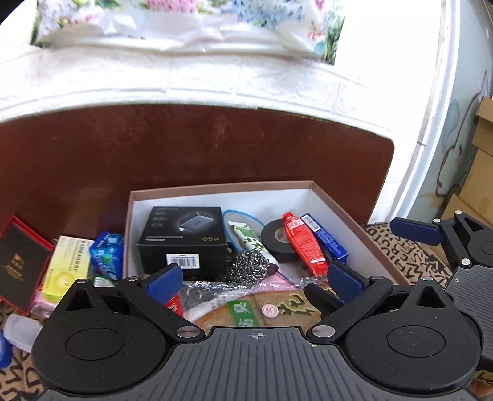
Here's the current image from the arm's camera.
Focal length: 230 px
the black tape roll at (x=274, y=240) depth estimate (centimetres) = 33.6
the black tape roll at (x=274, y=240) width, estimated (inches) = 1.4
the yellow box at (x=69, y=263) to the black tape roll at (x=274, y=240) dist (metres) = 0.315
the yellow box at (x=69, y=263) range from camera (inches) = 9.7
